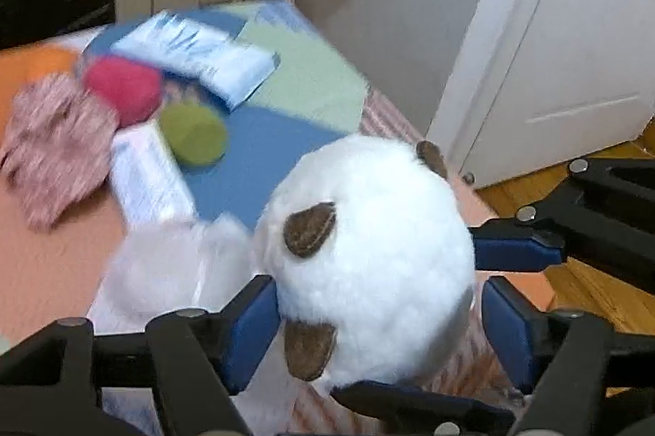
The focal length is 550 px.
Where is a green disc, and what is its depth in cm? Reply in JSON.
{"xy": [192, 133], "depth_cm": 33.8}
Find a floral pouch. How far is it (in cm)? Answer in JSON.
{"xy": [57, 148], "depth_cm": 27.9}
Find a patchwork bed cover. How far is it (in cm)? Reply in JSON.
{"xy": [29, 249], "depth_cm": 27.3}
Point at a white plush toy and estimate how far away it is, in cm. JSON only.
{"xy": [371, 249], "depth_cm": 14.5}
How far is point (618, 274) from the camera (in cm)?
16.2
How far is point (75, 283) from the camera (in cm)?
26.8
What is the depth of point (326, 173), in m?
0.156
